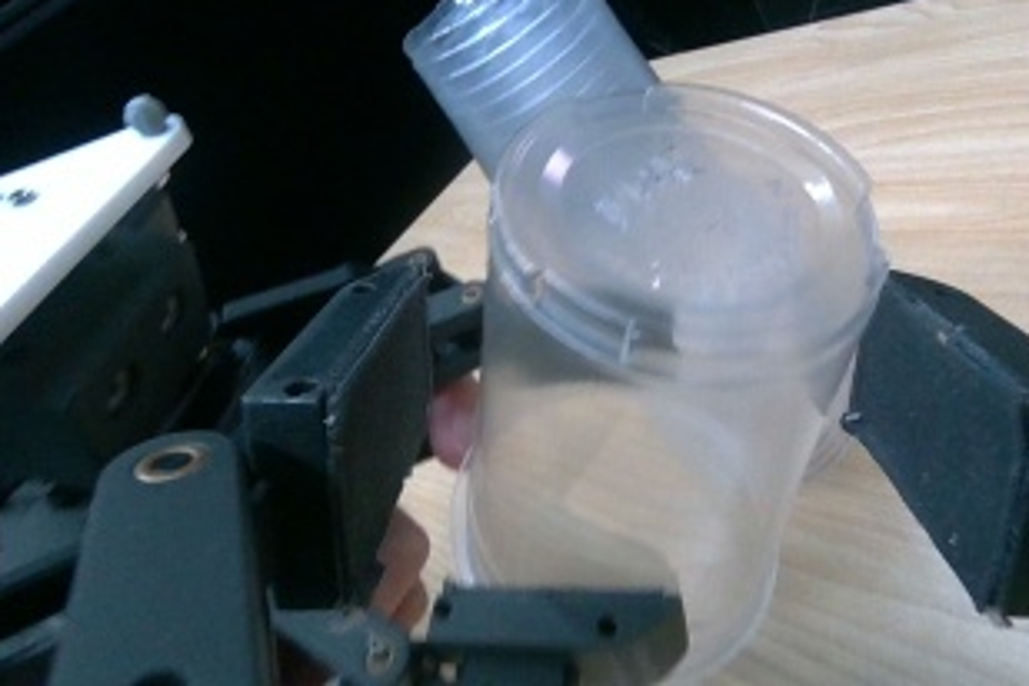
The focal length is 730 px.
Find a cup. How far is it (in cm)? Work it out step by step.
Pixel: (521, 44)
Endpoints: (443, 110), (605, 0)
Apparent size = √((605 − 443)² + (110 − 0)²) = 196 px
Real size ≈ 4.9 cm
Depth = focal length × real size / apparent size = 730 × 4.9 / 196 = 18.3 cm
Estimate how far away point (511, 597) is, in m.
0.09
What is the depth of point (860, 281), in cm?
10.2
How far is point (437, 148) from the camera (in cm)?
127.0
